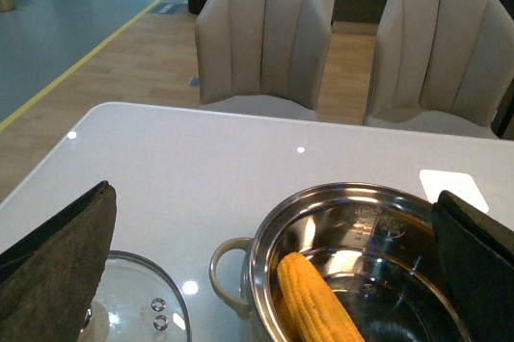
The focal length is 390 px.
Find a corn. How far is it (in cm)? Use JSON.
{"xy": [315, 300], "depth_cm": 33.1}
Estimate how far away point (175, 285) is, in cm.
45.8
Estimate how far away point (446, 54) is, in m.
1.244
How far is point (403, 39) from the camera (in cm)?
123.3
